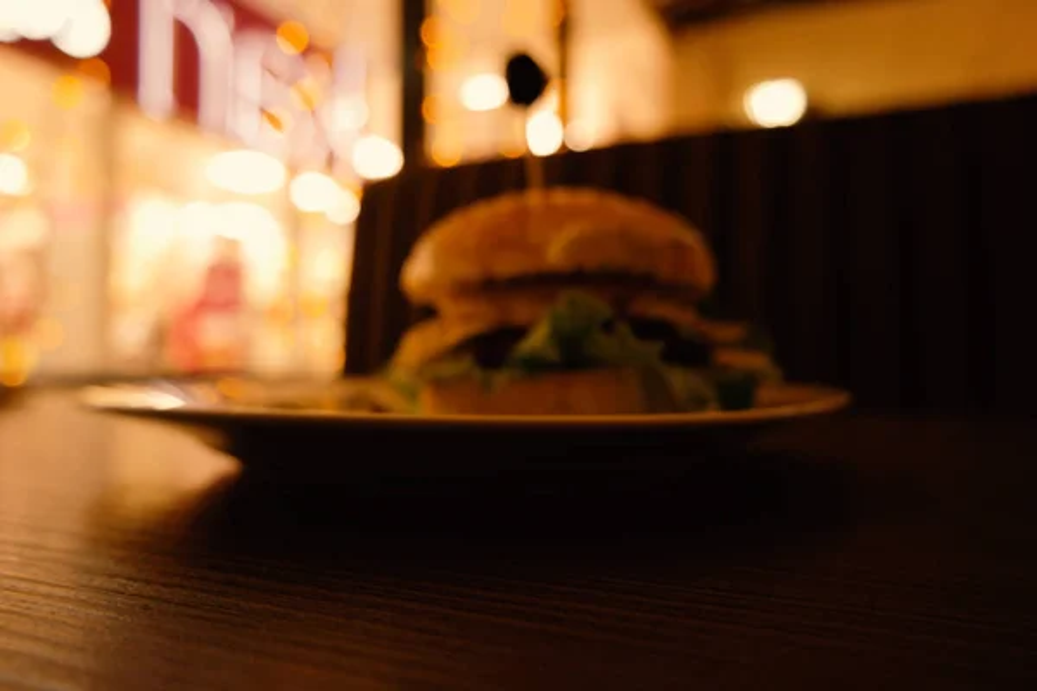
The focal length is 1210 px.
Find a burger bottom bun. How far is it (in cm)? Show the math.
Pixel: (541, 394)
Edges: (419, 398), (645, 391)
Span in pixels = sqrt((645 - 419)^2 + (398 - 391)^2) = 226 px
True span: about 7.5 cm
Depth = focal length * true span / span in pixels = 1210 * 7.5 / 226 = 40.2 cm
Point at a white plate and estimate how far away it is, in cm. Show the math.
Pixel: (330, 410)
Edges: (82, 399), (844, 405)
Span in pixels = sqrt((844 - 82)^2 + (405 - 399)^2) = 762 px
True span: about 23.4 cm
Depth = focal length * true span / span in pixels = 1210 * 23.4 / 762 = 37.2 cm
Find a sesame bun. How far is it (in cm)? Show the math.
Pixel: (557, 244)
Edges: (412, 251), (702, 240)
Span in pixels = sqrt((702 - 412)^2 + (251 - 240)^2) = 290 px
True span: about 11.4 cm
Depth = focal length * true span / span in pixels = 1210 * 11.4 / 290 = 47.6 cm
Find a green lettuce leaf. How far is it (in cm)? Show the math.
Pixel: (581, 339)
Edges: (522, 339), (661, 346)
Span in pixels = sqrt((661 - 522)^2 + (346 - 339)^2) = 139 px
True span: about 4.6 cm
Depth = focal length * true span / span in pixels = 1210 * 4.6 / 139 = 40.0 cm
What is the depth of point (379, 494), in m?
0.31
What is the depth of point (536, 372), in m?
0.40
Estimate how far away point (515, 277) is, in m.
0.47
